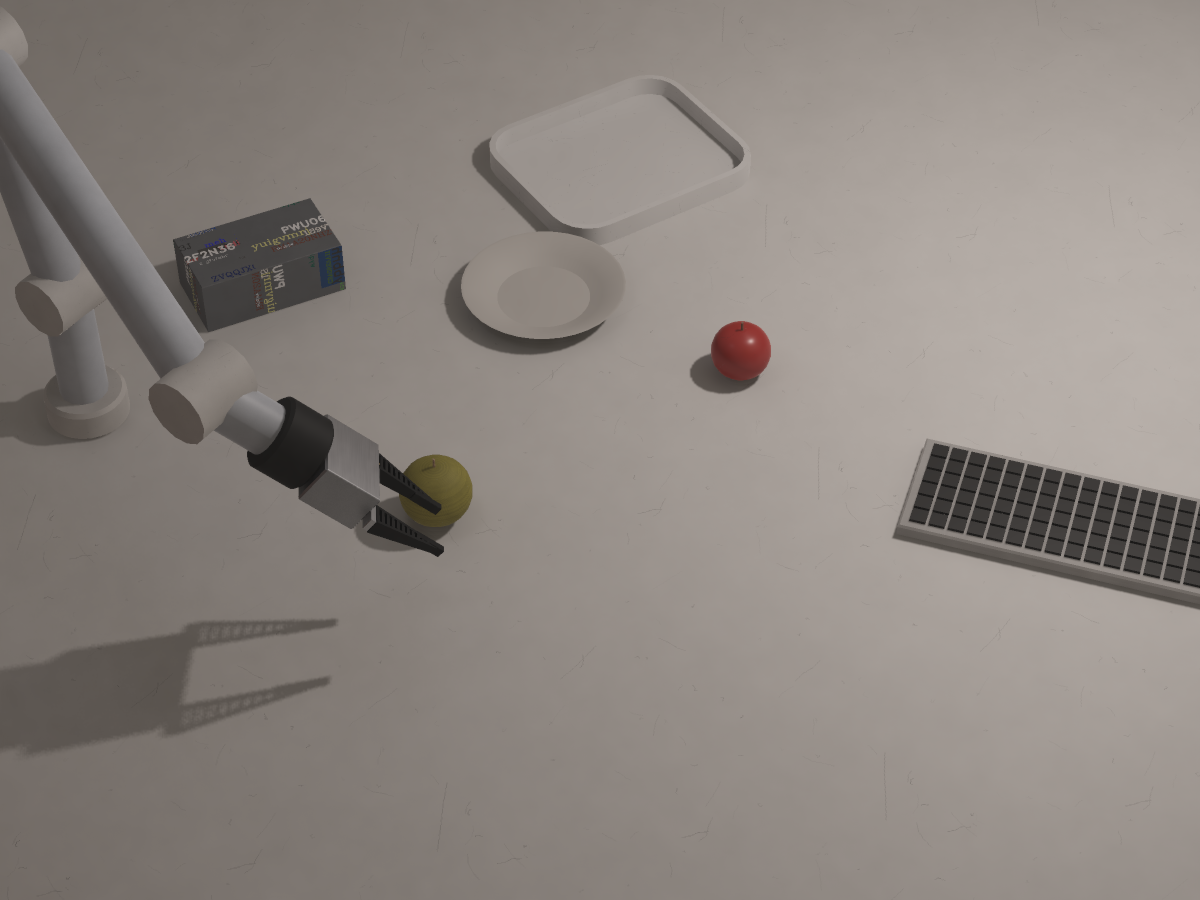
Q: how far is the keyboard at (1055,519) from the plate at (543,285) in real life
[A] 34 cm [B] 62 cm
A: [B] 62 cm
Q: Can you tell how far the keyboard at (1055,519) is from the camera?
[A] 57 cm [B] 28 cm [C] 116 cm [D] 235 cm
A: [D] 235 cm
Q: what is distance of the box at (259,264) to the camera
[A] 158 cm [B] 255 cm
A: [B] 255 cm
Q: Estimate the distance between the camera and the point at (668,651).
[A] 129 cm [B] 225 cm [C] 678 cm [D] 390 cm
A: [B] 225 cm
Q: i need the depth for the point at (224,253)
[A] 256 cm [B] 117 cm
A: [A] 256 cm
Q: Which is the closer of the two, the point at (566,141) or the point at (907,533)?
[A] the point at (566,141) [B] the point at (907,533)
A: [B] the point at (907,533)
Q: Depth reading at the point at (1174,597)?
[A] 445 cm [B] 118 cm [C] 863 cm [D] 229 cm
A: [D] 229 cm
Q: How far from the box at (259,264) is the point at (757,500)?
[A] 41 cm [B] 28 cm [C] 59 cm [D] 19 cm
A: [C] 59 cm
